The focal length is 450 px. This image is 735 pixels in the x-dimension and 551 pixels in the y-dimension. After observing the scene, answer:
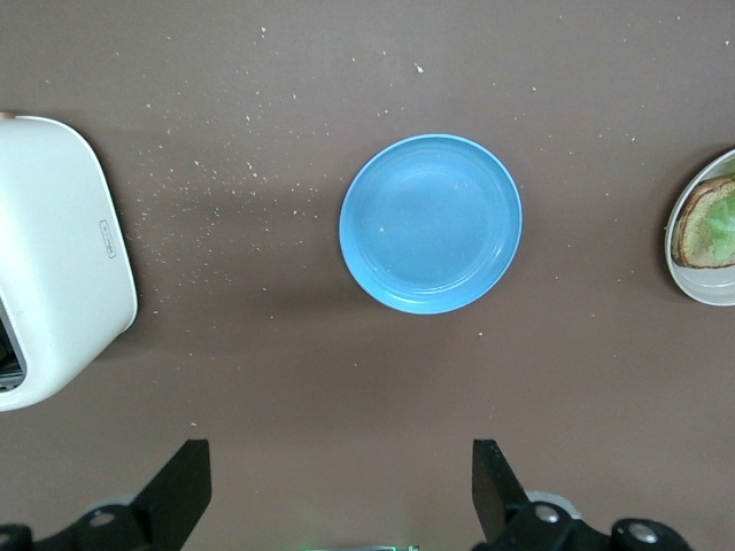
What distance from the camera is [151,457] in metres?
0.58

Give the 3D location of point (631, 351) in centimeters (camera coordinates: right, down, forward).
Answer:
(34.5, 9.5, 58.7)

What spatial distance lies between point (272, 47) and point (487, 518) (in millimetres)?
440

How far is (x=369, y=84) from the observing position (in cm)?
44.7

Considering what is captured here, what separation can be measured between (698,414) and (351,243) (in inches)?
22.21

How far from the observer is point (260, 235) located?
0.49 meters

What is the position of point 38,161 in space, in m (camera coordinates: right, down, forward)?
(-0.266, -0.095, 0.352)

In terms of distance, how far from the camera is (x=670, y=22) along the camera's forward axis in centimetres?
45.3

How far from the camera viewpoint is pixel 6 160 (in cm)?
31.9

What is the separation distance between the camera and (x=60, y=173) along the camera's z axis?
0.37m

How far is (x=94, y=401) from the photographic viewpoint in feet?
1.78

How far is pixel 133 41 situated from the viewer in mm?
416

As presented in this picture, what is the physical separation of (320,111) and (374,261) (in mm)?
168

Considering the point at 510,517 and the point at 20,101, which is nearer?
the point at 510,517

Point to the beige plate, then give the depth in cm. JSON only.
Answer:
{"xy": [703, 288], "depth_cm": 54.8}

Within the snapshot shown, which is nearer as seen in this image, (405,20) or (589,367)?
(405,20)

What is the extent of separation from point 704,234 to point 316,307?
453 millimetres

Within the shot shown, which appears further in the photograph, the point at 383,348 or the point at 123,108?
the point at 383,348
